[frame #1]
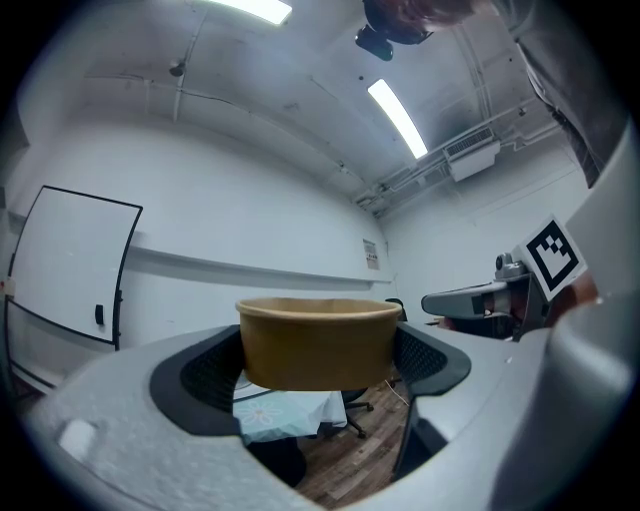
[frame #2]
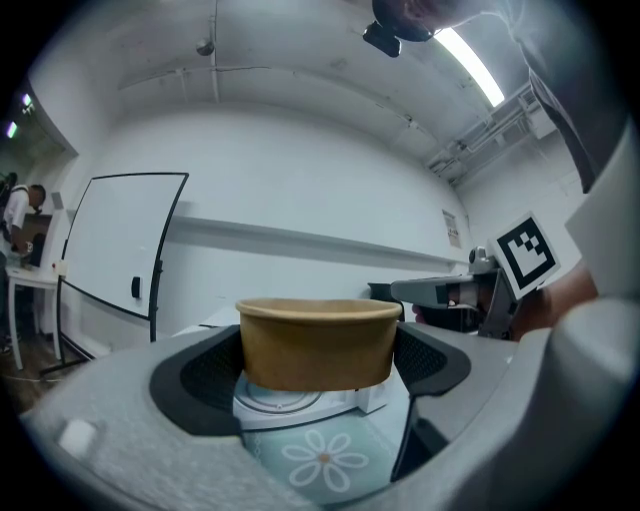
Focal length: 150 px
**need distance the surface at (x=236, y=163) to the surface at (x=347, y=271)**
4.2 ft

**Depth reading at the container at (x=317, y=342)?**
0.2 ft

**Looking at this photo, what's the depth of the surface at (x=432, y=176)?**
6.6 ft

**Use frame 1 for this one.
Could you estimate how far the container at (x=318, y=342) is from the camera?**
0.2 ft

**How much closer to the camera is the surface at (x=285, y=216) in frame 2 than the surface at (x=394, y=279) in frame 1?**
6.5 ft

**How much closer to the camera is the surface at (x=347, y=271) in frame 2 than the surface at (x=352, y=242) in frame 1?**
3.8 ft

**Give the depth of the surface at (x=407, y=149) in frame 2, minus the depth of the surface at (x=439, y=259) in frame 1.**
-1.7 ft

